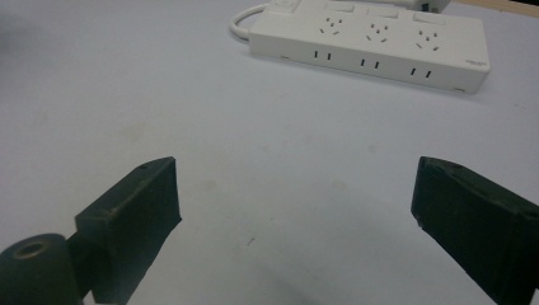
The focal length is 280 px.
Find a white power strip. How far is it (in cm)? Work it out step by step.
Pixel: (420, 47)
Edge pixels: (254, 23), (487, 58)
Span in the image = √((487 − 254)² + (58 − 23)²) = 236 px
Real span ≈ 21.0 cm
Distance = focal length × real span / span in the image = 280 × 21.0 / 236 = 24.9 cm
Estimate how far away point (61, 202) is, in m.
0.19
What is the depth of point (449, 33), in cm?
25.3
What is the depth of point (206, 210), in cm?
18.0
